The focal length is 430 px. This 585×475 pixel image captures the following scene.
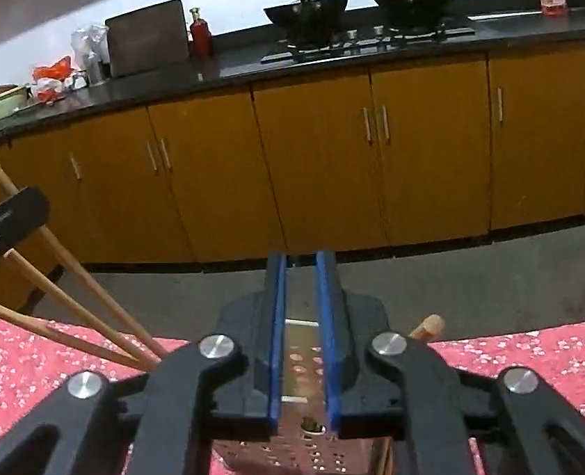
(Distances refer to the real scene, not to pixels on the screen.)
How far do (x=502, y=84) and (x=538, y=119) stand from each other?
0.181 m

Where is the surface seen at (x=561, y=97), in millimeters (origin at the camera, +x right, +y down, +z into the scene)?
(882, -418, 1141)

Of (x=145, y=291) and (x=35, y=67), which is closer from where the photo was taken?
(x=145, y=291)

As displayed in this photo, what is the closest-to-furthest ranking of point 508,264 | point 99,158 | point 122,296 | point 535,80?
1. point 535,80
2. point 508,264
3. point 99,158
4. point 122,296

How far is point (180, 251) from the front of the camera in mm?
1675

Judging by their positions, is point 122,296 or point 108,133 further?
point 122,296

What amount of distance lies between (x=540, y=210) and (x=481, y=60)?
2.000 feet

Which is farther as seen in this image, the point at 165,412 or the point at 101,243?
the point at 101,243

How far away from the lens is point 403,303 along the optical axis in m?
1.358

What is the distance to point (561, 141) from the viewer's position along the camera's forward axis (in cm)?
122.2

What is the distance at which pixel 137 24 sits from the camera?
168.9 centimetres

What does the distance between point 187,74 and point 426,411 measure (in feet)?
5.112

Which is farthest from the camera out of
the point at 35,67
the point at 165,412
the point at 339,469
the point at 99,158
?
the point at 35,67

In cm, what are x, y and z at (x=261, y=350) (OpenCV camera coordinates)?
(-0.6, 2.3, 8.6)

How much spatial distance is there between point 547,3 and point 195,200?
164.5 centimetres

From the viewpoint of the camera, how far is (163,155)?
144.7cm

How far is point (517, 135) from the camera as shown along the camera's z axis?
1.236m

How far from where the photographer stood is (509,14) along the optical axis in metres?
1.433

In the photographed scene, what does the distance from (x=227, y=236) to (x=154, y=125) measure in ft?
1.600

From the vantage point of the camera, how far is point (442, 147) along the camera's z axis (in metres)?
1.297

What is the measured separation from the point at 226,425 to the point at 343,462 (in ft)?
0.840

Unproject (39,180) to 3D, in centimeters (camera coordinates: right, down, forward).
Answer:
(-108.8, -20.1, 160.2)

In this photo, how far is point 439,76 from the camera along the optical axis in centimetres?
117.4
